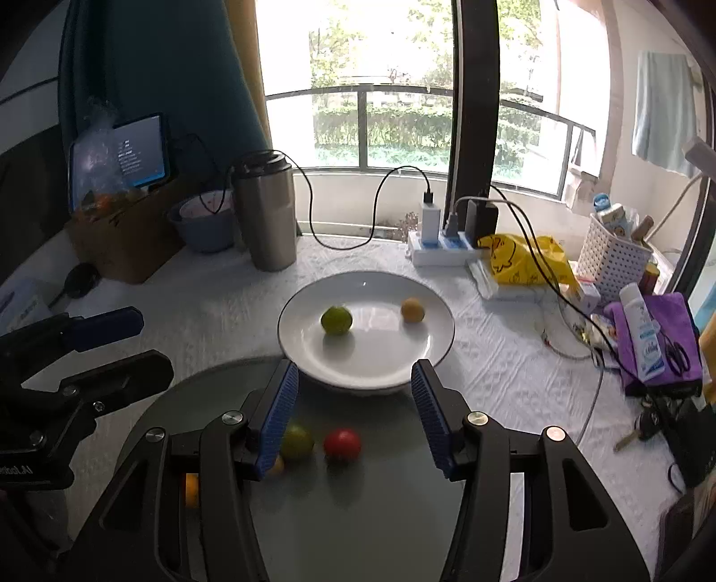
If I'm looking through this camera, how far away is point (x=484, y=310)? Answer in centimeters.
31.7 centimeters or so.
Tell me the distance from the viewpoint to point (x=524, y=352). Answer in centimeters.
That's 25.9 centimeters.
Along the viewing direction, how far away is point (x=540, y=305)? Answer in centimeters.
It's about 31.6 centimeters away.
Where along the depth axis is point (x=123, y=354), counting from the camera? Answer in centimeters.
Around 26.0 centimeters.
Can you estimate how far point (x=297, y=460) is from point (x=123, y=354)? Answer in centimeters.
Somewhere around 27.2 centimeters.
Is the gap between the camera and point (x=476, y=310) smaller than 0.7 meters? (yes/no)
yes
